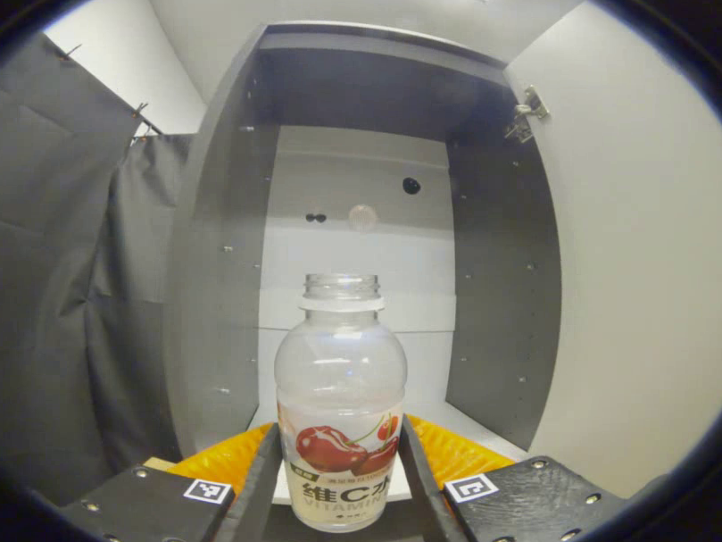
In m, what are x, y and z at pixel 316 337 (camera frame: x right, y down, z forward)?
(-0.017, 0.030, 0.109)

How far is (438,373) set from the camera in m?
0.53

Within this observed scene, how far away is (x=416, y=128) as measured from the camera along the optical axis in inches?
21.22

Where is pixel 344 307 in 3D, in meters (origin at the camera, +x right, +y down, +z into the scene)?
(-0.006, 0.016, 0.110)

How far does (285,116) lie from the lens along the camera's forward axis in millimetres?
501

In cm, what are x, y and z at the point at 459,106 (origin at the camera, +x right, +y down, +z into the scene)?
(18.9, -33.6, 41.8)

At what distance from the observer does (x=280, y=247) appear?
508 mm

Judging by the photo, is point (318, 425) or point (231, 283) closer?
point (318, 425)

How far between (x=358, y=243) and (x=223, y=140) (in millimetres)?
347

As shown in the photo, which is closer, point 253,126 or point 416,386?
point 253,126

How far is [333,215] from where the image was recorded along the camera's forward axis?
53.7 cm

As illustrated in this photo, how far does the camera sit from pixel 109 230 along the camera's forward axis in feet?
2.44

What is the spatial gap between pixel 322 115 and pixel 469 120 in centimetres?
29.8

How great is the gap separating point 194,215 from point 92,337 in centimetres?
99.0

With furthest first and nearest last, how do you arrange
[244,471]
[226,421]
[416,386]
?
[416,386]
[226,421]
[244,471]

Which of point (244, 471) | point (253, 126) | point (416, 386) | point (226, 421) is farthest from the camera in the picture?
point (416, 386)

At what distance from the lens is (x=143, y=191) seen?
2.639ft

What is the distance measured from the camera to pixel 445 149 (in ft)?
1.97

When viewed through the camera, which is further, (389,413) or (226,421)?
(226,421)

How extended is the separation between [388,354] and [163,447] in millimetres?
1157

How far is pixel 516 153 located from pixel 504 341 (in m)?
0.32

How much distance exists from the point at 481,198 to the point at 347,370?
1.524 ft

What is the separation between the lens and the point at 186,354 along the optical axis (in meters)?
0.18
